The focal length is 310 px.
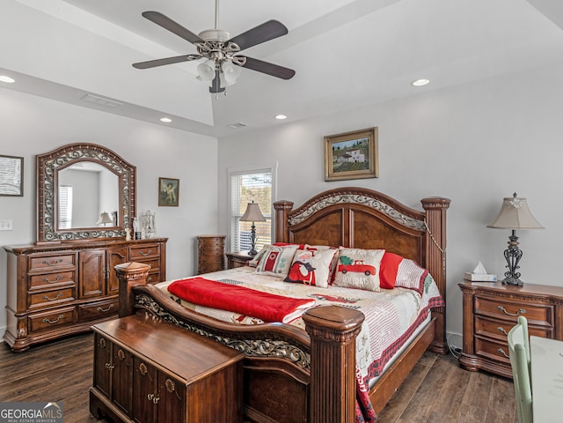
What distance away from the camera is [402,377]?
7.47 ft

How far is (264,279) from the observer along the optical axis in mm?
3273

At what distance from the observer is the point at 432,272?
3146 millimetres

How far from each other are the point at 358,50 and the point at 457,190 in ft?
5.69

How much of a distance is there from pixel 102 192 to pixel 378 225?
11.6 ft

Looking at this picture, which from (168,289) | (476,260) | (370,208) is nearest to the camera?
(168,289)

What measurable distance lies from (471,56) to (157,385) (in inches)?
133

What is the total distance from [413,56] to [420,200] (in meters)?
1.41

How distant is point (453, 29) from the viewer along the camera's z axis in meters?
2.59

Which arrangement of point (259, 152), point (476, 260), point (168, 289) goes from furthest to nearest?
1. point (259, 152)
2. point (476, 260)
3. point (168, 289)

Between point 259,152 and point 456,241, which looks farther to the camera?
point 259,152

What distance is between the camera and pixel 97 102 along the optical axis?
372cm

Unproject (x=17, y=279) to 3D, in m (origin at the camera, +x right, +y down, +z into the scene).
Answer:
(-2.68, 0.69, 3.14)

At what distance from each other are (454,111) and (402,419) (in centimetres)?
285

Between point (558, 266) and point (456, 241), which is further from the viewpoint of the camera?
point (456, 241)

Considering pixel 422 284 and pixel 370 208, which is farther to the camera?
pixel 370 208

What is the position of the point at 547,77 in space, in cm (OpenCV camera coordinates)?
(237, -118, 275)

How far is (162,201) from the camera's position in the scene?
15.5 ft

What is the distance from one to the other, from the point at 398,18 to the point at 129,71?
9.51ft

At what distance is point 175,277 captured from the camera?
197 inches

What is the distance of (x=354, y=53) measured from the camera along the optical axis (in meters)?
3.10

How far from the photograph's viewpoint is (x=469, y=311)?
2.78m

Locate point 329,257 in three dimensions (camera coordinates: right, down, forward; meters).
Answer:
(0.49, 0.47, 3.18)
